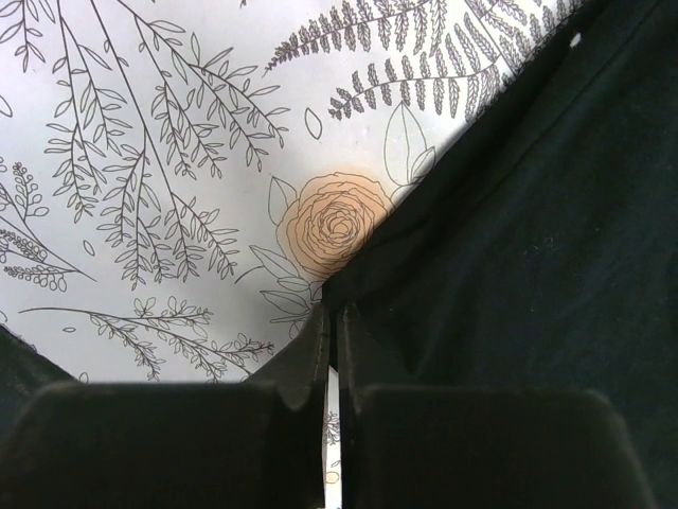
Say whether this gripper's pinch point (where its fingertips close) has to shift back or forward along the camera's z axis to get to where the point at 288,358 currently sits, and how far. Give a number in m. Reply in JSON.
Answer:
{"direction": "back", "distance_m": 0.056}

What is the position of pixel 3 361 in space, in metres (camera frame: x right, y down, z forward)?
(-0.123, 0.037, 0.151)

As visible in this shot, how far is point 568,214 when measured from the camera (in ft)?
0.470

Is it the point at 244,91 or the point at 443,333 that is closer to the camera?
the point at 244,91

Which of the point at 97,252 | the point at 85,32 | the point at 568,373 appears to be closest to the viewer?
the point at 85,32

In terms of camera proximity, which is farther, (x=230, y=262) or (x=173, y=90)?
(x=230, y=262)

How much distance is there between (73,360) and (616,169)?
0.668ft

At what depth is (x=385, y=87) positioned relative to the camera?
0.125 meters

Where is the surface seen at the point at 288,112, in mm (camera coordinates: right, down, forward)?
(-15, -44, 126)

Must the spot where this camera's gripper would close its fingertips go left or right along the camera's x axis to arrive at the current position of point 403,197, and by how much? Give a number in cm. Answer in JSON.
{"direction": "right", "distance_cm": 2.3}

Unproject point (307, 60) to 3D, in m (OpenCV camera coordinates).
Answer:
(-0.009, -0.058, 0.121)

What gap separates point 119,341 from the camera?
0.152 meters

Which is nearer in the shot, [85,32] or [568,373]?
[85,32]

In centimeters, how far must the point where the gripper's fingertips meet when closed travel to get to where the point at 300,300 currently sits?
1.3

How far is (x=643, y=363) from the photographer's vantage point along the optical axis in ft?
0.546

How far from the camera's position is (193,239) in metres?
0.139

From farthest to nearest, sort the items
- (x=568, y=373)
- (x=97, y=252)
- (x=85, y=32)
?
1. (x=568, y=373)
2. (x=97, y=252)
3. (x=85, y=32)

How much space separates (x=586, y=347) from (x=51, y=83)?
0.205m

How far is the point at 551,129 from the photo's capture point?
13.0 cm

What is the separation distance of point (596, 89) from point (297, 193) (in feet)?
0.322

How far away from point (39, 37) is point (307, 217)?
0.294 ft

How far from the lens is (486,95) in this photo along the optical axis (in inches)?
5.07

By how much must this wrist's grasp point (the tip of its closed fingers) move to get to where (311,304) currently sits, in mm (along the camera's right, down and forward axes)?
(-9, -3, 3)

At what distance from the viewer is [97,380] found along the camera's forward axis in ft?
0.515

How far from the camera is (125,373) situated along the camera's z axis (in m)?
0.157

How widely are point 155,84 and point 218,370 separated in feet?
0.335

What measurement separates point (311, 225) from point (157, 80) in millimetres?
63
